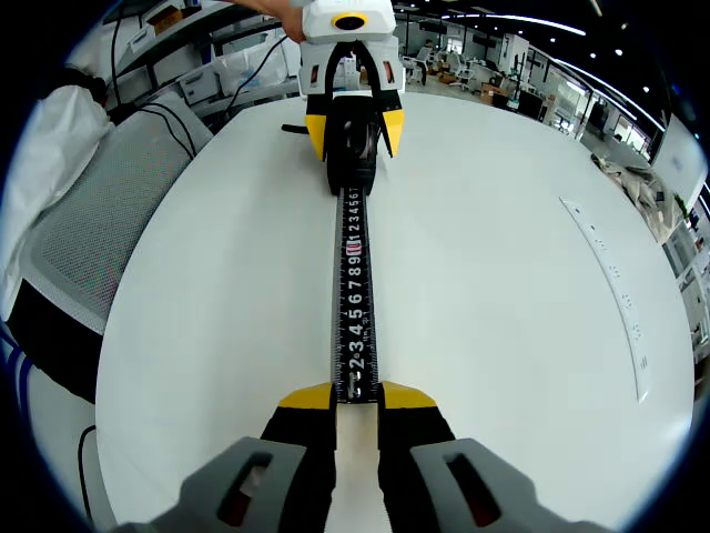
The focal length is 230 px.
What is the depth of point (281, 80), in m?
0.788
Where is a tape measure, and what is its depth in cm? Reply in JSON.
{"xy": [356, 380], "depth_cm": 11.4}
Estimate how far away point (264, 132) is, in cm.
32.7
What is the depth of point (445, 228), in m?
0.192
